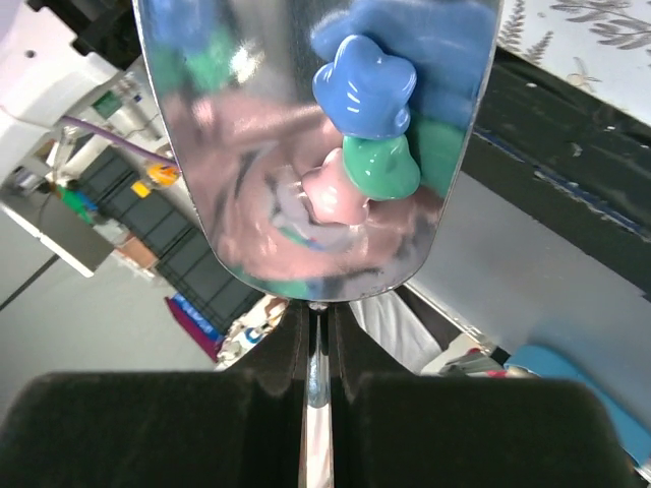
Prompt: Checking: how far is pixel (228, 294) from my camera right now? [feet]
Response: 7.6 ft

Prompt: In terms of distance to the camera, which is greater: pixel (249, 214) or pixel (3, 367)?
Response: Pixel (3, 367)

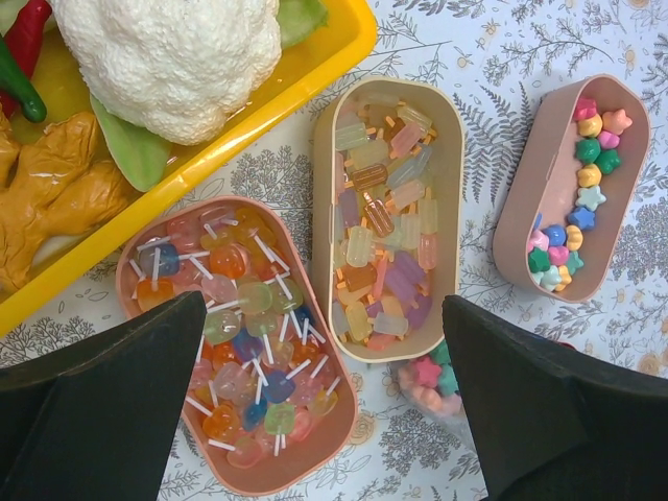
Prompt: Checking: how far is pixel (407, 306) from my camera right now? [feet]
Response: 1.0 ft

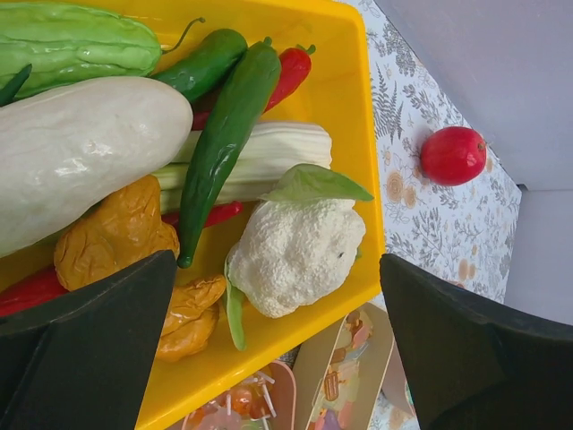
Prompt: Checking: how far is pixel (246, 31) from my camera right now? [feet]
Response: 0.8 ft

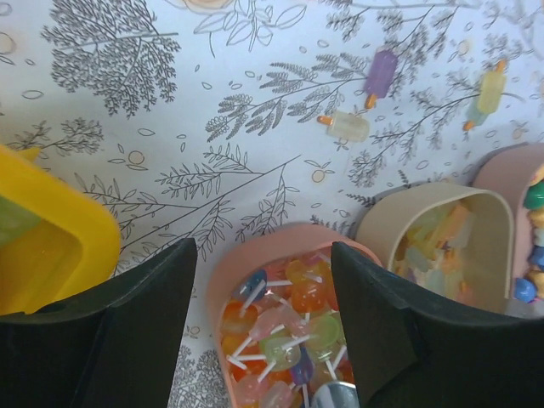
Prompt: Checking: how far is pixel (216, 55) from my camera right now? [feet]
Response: 0.6 ft

